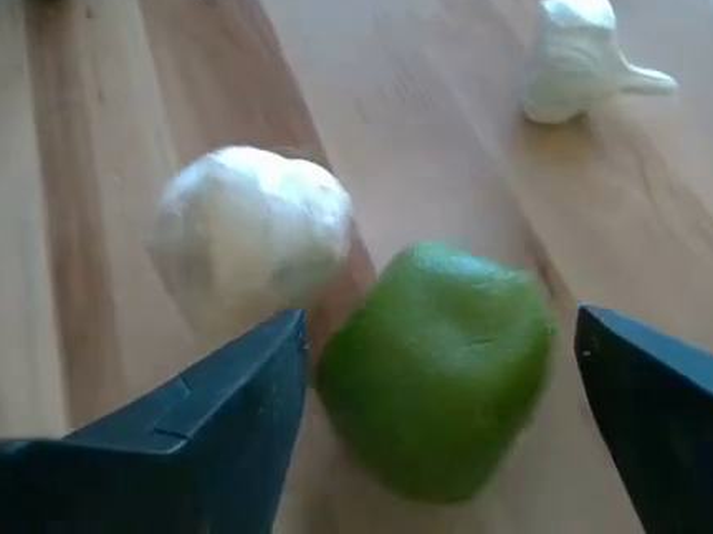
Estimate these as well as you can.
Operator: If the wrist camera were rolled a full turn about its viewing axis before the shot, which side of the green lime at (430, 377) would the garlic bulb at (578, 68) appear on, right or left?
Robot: right
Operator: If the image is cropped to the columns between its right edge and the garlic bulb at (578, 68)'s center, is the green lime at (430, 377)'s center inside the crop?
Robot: no
